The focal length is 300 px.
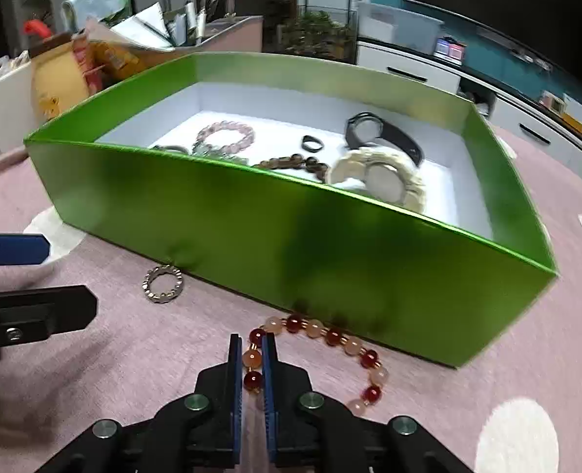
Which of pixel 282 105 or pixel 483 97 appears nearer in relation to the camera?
pixel 282 105

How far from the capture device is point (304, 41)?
1.64 meters

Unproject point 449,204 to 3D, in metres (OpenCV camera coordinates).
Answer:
(0.126, -0.027, 0.214)

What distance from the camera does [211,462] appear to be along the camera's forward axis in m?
0.06

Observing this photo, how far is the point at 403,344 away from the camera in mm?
123

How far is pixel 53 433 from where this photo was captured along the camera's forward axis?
8.0cm

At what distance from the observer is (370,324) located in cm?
12.2

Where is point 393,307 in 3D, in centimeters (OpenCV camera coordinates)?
(4.0, 2.6, 10.9)

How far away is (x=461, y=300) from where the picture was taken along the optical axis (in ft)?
0.31

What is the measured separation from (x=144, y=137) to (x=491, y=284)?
27.4 centimetres

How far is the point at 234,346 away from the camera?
104mm

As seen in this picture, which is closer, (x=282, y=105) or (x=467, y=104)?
(x=467, y=104)

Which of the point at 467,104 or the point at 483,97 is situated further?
the point at 483,97

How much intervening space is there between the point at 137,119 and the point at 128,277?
15.3 centimetres

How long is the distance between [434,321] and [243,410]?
0.08 meters

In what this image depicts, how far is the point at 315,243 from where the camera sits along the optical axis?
0.337 feet

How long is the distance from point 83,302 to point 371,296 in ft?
0.36

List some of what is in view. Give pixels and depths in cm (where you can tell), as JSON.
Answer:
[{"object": "worktop", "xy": [160, 363], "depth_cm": 11.6}, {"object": "red bead bracelet", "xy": [336, 338]}, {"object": "green box", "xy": [307, 247], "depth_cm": 10.5}]
